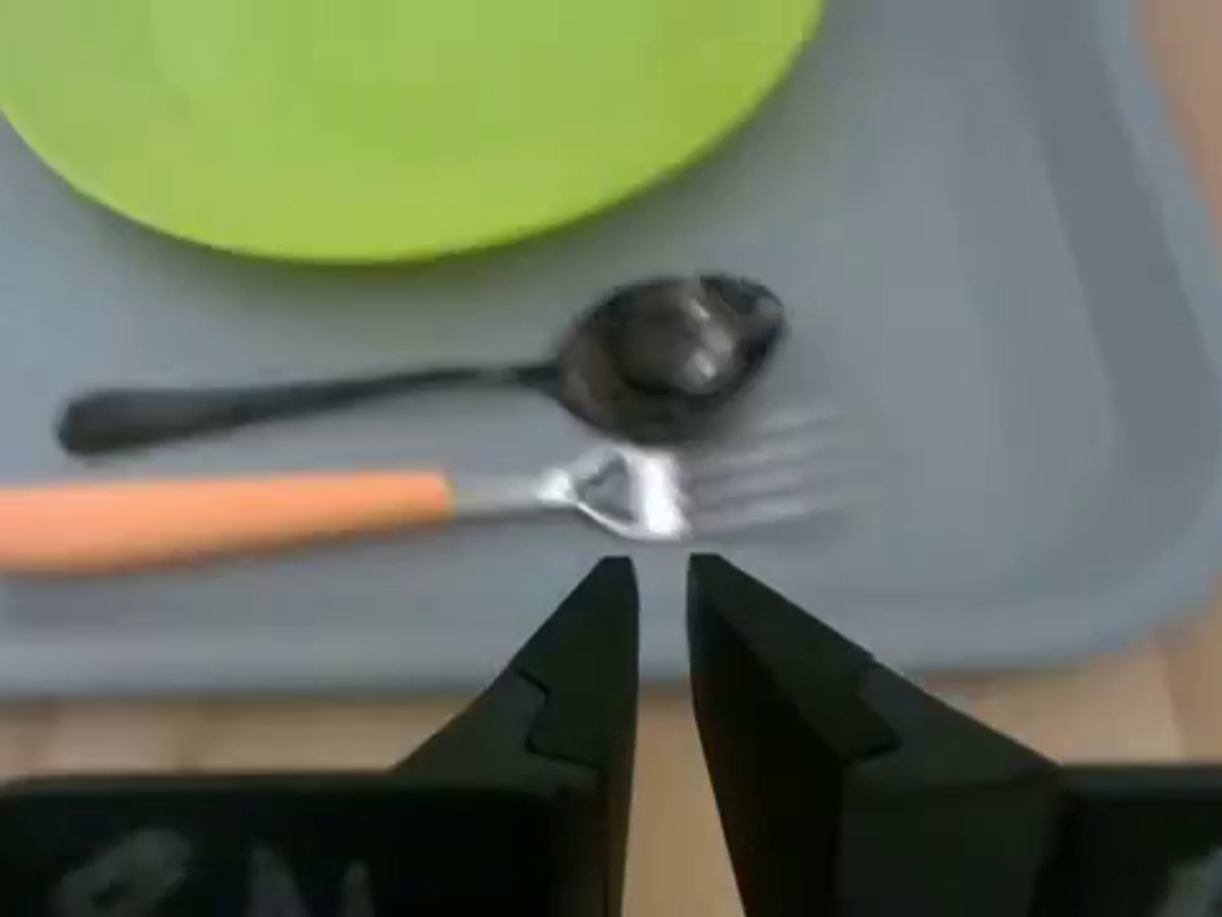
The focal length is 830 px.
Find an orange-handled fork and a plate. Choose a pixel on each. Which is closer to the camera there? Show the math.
Orange-handled fork: at (663, 495), depth ≈ 19.0 cm
Plate: at (296, 128), depth ≈ 22.6 cm
Compare the depths: 19.0 < 22.6
Closer: orange-handled fork
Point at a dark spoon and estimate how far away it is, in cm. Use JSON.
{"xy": [668, 347], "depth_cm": 19.2}
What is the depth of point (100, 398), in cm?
20.0
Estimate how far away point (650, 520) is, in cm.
18.7
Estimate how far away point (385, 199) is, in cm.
20.7
